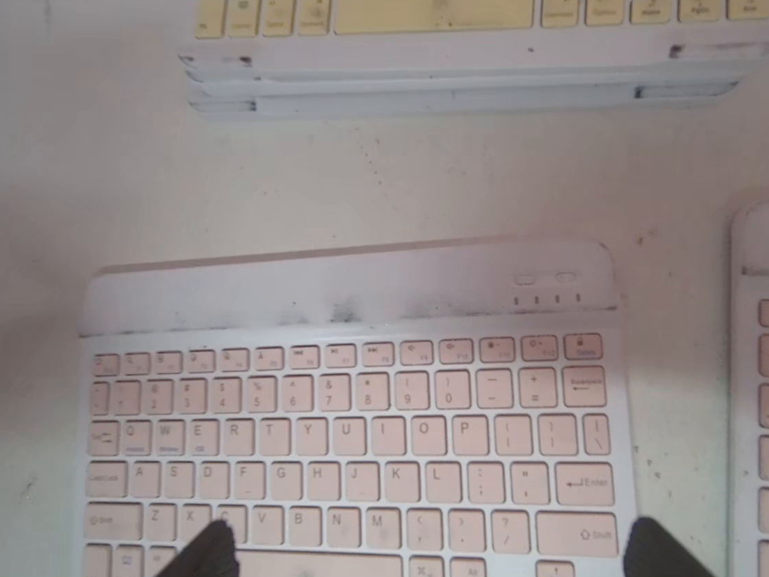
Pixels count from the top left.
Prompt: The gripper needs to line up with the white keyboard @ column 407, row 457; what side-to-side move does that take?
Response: My estimate is 11 millimeters to the left.

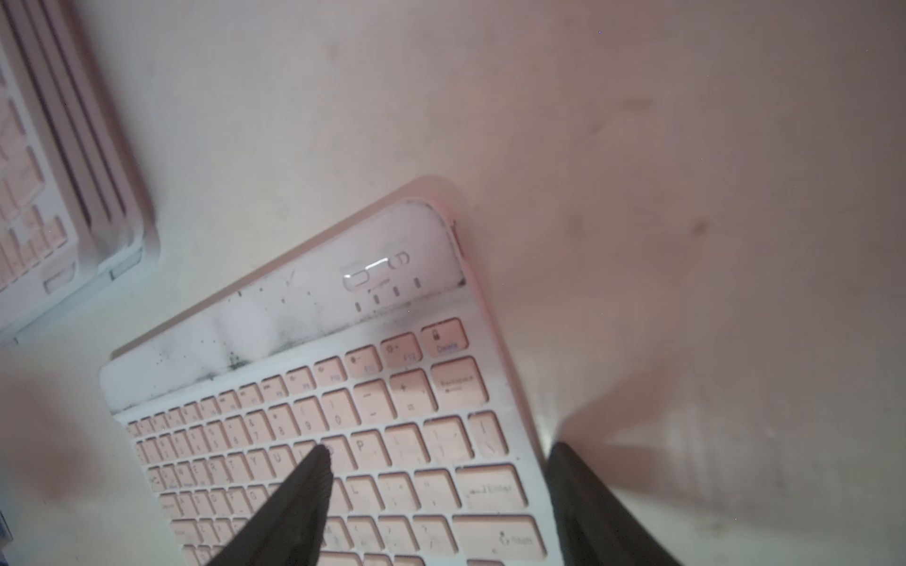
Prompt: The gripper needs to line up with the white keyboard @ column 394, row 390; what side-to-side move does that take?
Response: My estimate is 16 millimeters to the left.

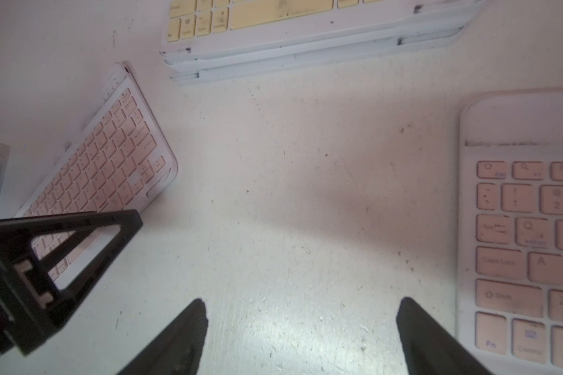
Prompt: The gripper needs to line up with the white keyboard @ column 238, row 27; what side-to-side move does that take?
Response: My estimate is 49 millimeters to the left.

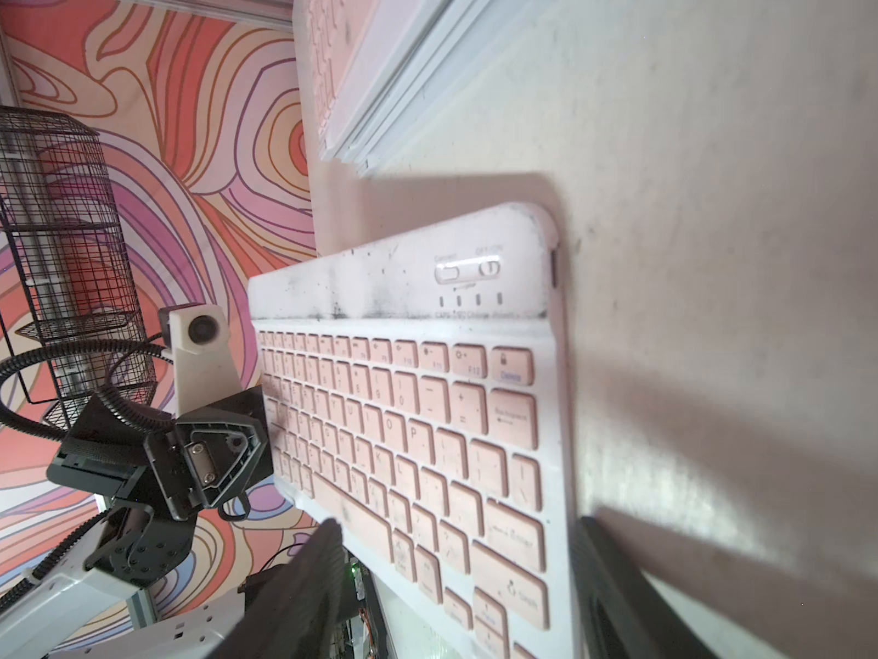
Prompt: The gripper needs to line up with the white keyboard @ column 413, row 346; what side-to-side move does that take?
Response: My estimate is 17 millimeters to the left.

